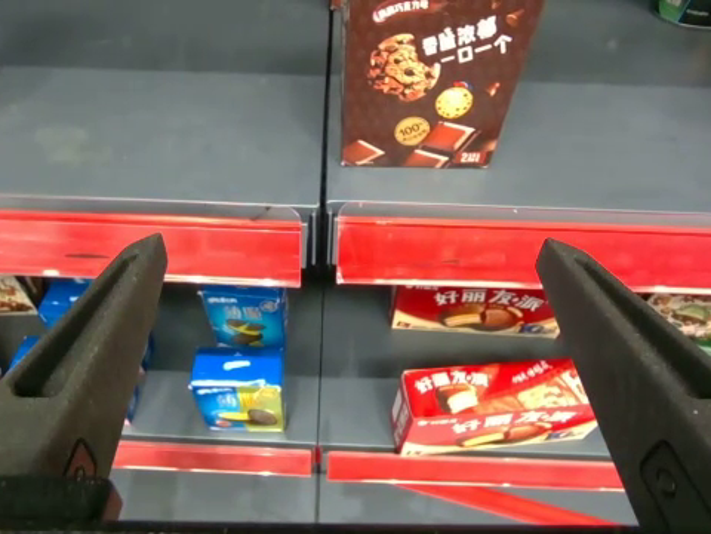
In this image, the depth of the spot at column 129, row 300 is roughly 10 cm.
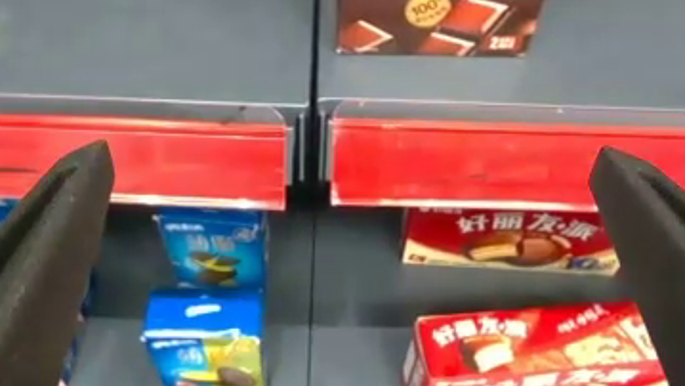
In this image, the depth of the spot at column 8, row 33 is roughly 30 cm.
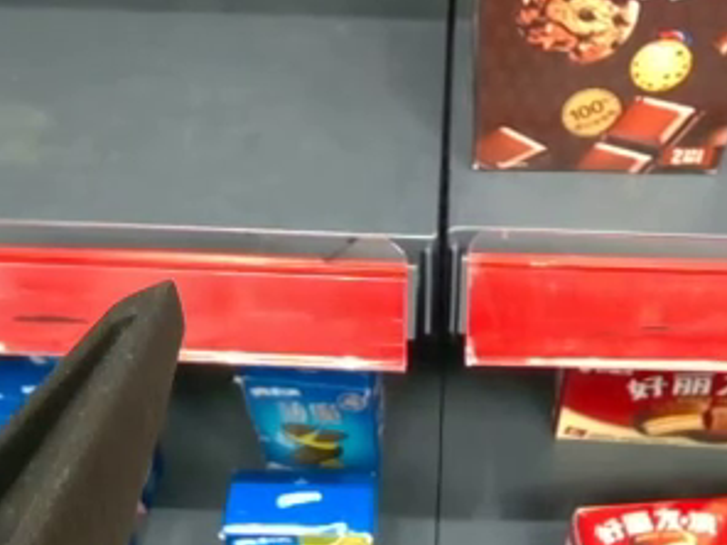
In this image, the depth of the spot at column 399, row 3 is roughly 39 cm.
